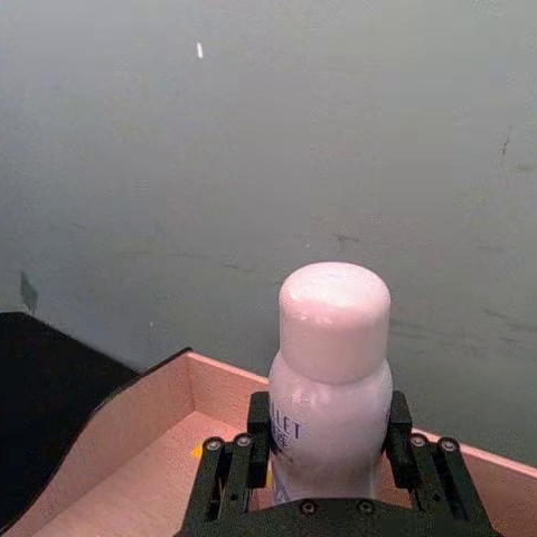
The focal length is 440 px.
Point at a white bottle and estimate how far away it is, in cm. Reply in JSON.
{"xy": [330, 377], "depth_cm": 12.9}
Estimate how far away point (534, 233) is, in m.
0.25
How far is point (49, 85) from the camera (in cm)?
49.1
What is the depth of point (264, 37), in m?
0.31
